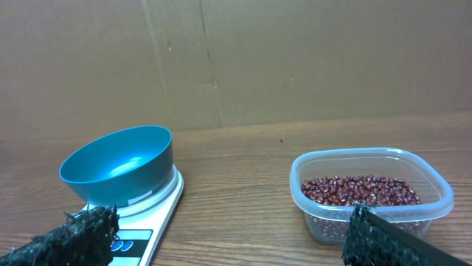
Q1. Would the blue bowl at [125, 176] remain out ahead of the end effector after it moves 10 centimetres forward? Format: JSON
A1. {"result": true}

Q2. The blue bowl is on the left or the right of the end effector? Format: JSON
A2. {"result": "left"}

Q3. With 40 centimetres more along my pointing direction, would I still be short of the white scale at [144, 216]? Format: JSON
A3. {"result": false}

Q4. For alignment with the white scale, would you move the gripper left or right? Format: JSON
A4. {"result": "left"}

